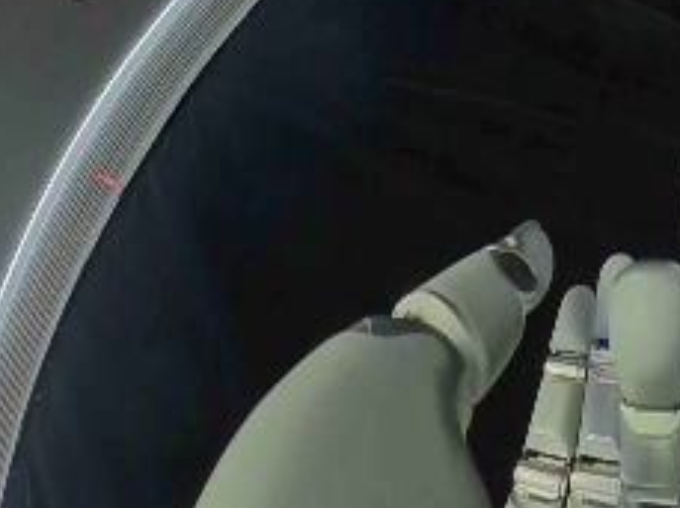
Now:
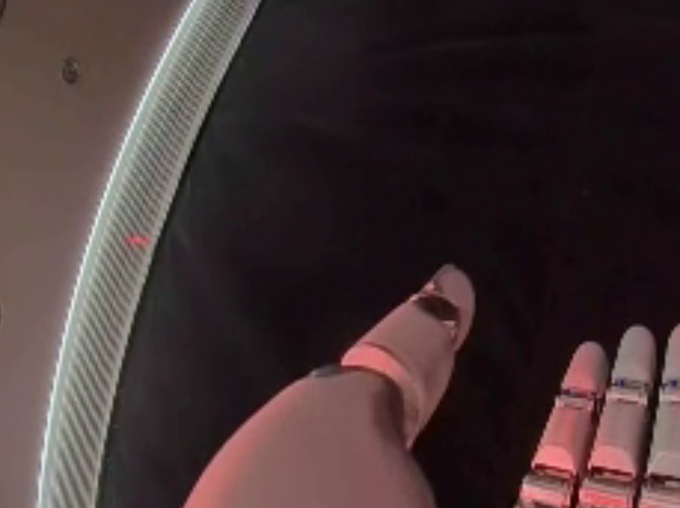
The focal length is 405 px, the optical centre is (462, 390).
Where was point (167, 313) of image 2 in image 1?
[125, 262]
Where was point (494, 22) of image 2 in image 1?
[496, 75]
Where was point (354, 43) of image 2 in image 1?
[360, 53]
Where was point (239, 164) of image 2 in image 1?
[224, 135]
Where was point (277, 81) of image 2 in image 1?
[277, 66]
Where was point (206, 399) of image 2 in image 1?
[152, 360]
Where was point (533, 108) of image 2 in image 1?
[518, 164]
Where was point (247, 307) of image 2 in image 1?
[210, 278]
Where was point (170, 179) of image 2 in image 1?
[151, 129]
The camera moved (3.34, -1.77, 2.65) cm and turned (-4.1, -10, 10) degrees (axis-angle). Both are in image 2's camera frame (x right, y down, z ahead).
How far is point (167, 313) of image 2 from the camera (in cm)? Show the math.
Same point in image 1: (125, 262)
Lens distortion: too large to triangulate
Depth by eye: about 90.1 cm
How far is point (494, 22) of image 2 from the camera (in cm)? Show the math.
Same point in image 1: (496, 75)
Lens distortion: too large to triangulate
Depth by eye: about 62.1 cm
